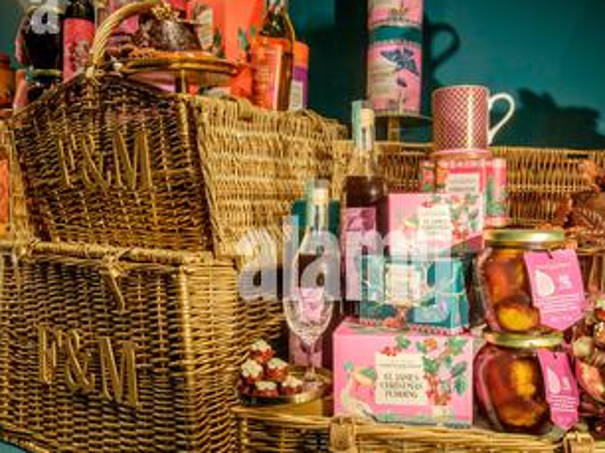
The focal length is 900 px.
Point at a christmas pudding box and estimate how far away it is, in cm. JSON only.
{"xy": [404, 376], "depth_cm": 97.4}
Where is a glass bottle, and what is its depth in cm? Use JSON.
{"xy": [360, 204], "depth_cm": 119.7}
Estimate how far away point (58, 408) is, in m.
1.353
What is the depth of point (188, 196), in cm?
118.8
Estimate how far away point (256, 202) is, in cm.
125.1
